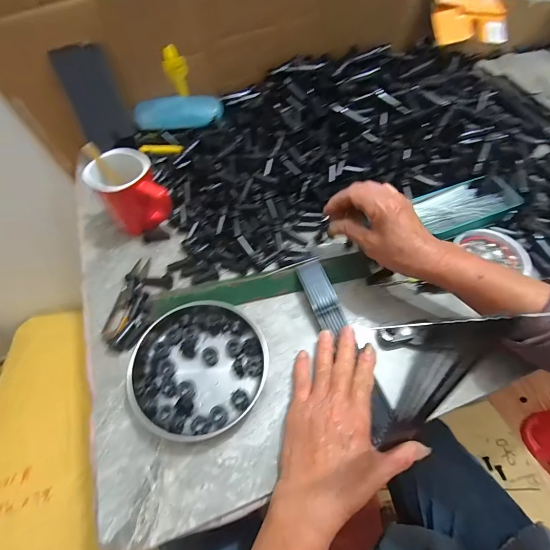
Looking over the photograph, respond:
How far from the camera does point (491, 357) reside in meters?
0.335

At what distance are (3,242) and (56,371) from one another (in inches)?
27.39

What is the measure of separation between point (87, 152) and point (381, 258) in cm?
39.1

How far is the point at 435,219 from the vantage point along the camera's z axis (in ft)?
1.427

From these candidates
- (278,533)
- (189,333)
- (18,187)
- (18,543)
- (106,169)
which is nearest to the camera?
(278,533)

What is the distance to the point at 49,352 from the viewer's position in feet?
2.565

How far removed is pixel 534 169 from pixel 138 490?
2.304 feet

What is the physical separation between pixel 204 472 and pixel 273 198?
346 millimetres

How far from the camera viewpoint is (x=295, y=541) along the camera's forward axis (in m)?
0.240

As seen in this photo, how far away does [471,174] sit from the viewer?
0.467m

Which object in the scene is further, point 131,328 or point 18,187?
point 18,187

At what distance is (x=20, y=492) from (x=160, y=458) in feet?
2.019

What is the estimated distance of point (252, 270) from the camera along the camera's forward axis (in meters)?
0.420

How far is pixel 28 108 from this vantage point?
517mm

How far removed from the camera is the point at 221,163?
19.67 inches

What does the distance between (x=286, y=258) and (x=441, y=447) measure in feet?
1.297

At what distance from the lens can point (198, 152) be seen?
50.3 centimetres

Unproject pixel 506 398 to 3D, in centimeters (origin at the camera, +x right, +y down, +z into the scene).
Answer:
(81.3, 43.2, 109.3)

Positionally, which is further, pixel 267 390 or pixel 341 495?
pixel 267 390

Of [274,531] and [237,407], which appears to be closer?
[274,531]

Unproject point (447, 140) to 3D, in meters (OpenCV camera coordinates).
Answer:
(0.286, -0.222, 0.515)

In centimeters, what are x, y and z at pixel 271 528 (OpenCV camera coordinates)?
(-0.3, 20.5, 25.2)

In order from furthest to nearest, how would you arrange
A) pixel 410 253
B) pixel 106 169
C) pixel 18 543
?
pixel 18 543 → pixel 106 169 → pixel 410 253
